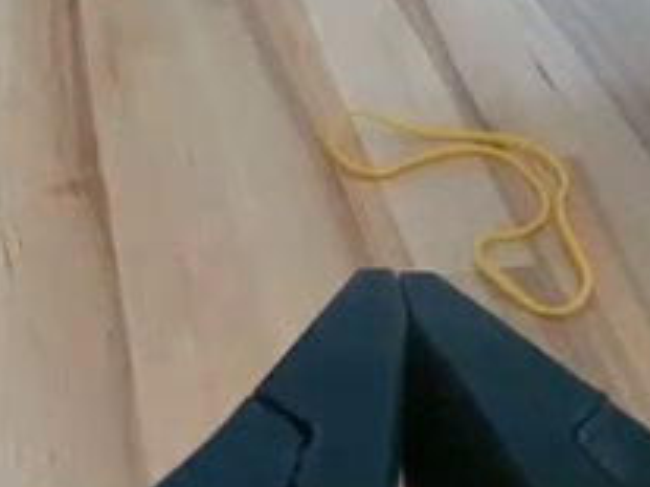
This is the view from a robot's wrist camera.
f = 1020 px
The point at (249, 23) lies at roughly 0.407 m from the camera.
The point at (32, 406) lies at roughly 0.270 m from the camera.
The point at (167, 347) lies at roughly 0.289 m from the camera.
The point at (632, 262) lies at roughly 0.347 m from the camera.
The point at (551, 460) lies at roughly 0.067 m from the camera.
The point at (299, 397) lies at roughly 0.075 m from the camera.
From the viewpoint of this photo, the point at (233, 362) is 0.290 m away.
